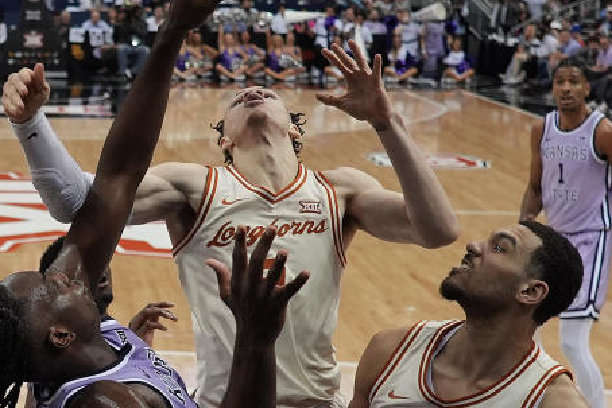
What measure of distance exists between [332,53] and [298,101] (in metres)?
18.7

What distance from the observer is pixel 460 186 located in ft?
48.1

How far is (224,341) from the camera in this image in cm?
418

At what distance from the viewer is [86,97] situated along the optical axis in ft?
73.0

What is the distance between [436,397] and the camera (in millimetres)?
3201

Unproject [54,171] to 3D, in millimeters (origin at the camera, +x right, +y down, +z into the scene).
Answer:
(-622, -80, 3390)

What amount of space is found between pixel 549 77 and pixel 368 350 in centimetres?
2208

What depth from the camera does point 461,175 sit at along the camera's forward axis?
15.4 metres

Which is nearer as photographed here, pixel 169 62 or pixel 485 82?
pixel 169 62

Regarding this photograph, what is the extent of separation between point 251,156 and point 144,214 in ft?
1.34

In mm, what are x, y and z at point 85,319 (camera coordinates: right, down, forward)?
(-477, 251, 2956)

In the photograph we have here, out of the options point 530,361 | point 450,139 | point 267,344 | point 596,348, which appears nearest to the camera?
point 267,344

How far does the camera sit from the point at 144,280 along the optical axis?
10.2m

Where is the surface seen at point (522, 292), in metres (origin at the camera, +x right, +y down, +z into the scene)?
(0.52, 0.22, 3.28)

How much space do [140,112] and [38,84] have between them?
0.87ft

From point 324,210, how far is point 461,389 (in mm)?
1224

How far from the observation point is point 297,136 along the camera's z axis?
15.0 feet

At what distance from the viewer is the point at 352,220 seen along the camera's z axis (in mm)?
4408

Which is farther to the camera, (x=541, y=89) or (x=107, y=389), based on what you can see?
(x=541, y=89)

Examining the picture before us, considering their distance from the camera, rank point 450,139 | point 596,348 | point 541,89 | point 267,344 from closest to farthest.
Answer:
point 267,344, point 596,348, point 450,139, point 541,89

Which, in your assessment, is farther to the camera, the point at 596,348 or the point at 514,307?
the point at 596,348

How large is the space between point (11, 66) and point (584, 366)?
18.9 metres

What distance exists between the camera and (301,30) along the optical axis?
1027 inches
